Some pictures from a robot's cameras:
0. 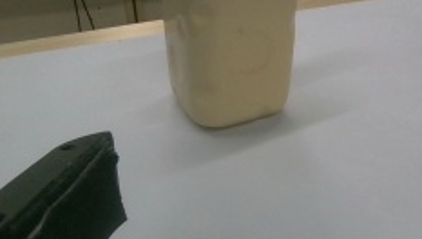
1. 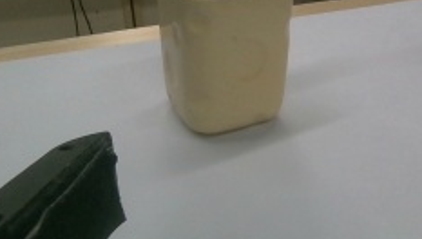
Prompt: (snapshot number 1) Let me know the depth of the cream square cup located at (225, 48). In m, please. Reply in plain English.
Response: I'd say 0.261 m.

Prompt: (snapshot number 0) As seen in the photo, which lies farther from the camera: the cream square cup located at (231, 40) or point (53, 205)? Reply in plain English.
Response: The farther one is the cream square cup located at (231, 40).

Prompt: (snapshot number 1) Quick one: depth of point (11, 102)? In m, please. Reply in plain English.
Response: Depth: 0.357 m.

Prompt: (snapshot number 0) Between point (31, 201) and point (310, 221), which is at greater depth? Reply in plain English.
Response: Point (310, 221) sits farther back.

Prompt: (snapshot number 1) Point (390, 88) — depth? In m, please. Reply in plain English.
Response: It's about 0.363 m away.

